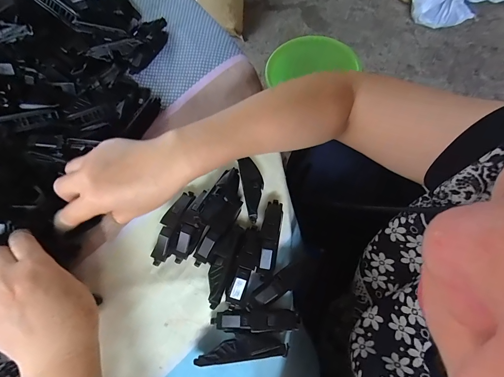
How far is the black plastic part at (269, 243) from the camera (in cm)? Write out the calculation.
Edges: (274, 199), (263, 277)
True size ≈ 7.9 cm
Size in the image = sqrt((274 - 263)^2 + (277 - 199)^2) = 79 px
Focal length ≈ 300 px
Depth = focal length * true size / size in the image = 300 * 7.9 / 79 = 30.0 cm
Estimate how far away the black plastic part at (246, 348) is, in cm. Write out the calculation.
Edges: (193, 361), (288, 348)
True size ≈ 8.5 cm
Size in the image = sqrt((288 - 193)^2 + (361 - 348)^2) = 96 px
Depth = focal length * true size / size in the image = 300 * 8.5 / 96 = 26.6 cm
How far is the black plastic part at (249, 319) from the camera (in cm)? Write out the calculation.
Edges: (211, 322), (299, 319)
True size ≈ 8.0 cm
Size in the image = sqrt((299 - 211)^2 + (322 - 319)^2) = 88 px
Depth = focal length * true size / size in the image = 300 * 8.0 / 88 = 27.3 cm
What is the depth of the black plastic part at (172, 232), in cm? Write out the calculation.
Edges: (185, 192), (154, 265)
True size ≈ 8.2 cm
Size in the image = sqrt((185 - 154)^2 + (265 - 192)^2) = 79 px
Depth = focal length * true size / size in the image = 300 * 8.2 / 79 = 31.1 cm
